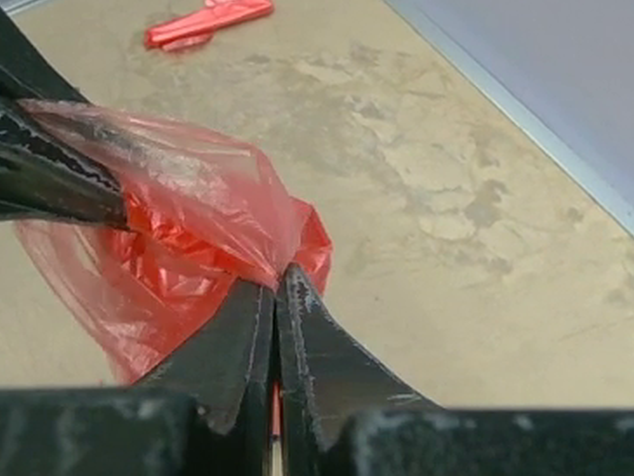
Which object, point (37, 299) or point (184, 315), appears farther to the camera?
point (37, 299)

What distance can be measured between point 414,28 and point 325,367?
0.597 m

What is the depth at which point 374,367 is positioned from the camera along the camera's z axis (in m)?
0.091

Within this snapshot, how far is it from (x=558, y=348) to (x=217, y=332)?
444 millimetres

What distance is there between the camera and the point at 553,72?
1.904 ft

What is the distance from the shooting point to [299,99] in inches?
23.19

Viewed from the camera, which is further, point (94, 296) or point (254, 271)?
point (94, 296)

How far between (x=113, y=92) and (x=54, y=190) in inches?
18.23

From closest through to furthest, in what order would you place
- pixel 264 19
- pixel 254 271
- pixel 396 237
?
pixel 254 271, pixel 396 237, pixel 264 19

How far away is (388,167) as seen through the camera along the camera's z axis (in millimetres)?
563

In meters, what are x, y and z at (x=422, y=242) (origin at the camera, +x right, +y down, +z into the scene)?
(0.081, 0.003, 0.532)

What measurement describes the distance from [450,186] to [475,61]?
0.469 ft

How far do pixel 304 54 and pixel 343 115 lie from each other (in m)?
0.076

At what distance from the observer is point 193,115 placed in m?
0.574

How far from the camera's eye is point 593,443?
3.3 centimetres

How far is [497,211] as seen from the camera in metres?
0.550

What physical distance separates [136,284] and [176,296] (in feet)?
0.040

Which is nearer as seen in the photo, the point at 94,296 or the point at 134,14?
the point at 94,296

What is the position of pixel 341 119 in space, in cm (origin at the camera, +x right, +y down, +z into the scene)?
(2.0, -10.2, 58.2)

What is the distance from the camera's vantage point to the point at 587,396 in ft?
1.591

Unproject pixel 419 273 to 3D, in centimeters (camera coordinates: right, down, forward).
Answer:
(7.6, 2.6, 51.9)

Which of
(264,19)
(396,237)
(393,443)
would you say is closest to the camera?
(393,443)

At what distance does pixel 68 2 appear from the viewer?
2.065 ft
